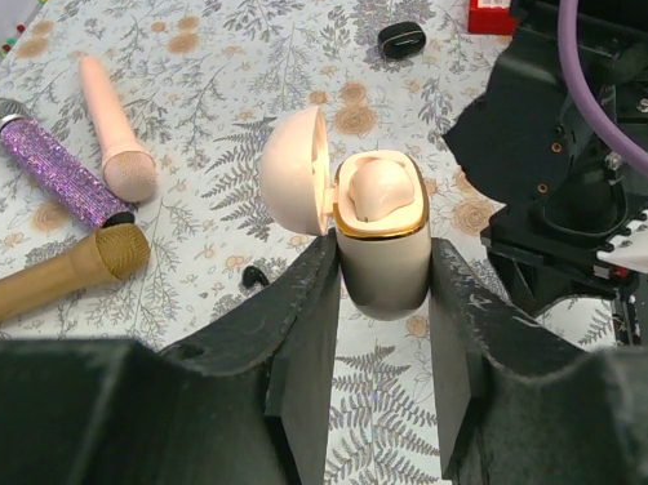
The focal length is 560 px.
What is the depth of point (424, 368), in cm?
42.7
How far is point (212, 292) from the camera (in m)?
0.479
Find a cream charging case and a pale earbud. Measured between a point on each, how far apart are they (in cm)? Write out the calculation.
Cream charging case: pixel (386, 243), depth ≈ 12.2 cm
Pale earbud: pixel (382, 188), depth ≈ 12.6 cm
Offset across the image ≈ 1.2 cm
Depth offset = 12.6 − 12.2 = 0.4 cm
Total distance = √(offset across the image² + depth offset²) = √(1.2² + 0.4²) = 1.3 cm
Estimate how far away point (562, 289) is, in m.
0.356
